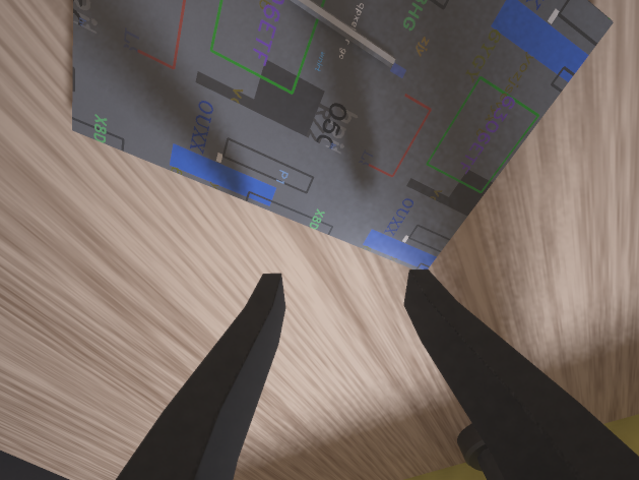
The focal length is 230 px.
Is the surface at (559, 350) farther from the camera than the book at (330, 101), or is it the other way around? Answer: surface at (559, 350)
camera distance: the surface at (409, 419) less than the surface at (474, 49)? Answer: No.
What's the z-distance of the surface at (20, 4) from the camera, in mm? Roughly is fine. Answer: 111
How far do you reckon the book at (330, 101) is from the surface at (597, 80), in mm? Roughly is fine. Answer: 153
Find the depth of the surface at (597, 80). Report lengths in mm. Roughly is fine. Answer: 131
